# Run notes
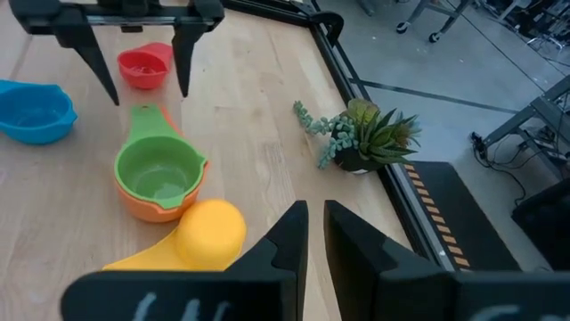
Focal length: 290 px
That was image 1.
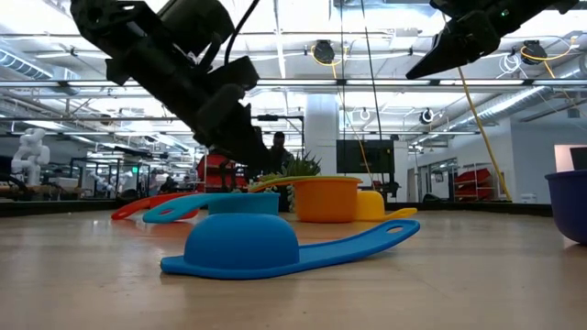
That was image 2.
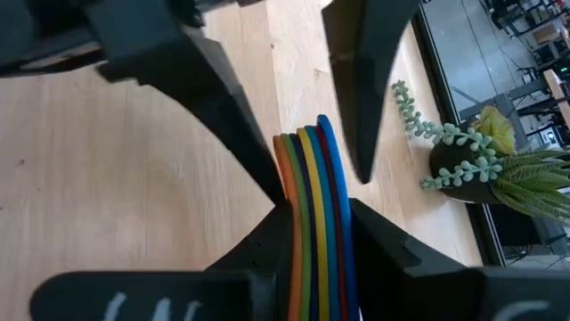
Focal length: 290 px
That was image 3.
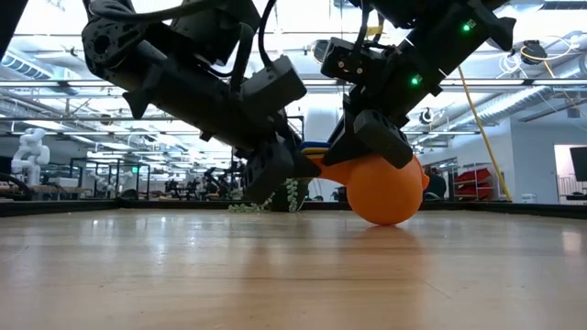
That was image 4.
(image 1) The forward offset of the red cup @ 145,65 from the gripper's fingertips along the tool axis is 13 inches.
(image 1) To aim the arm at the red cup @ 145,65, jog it 8 inches to the left and 2 inches up.
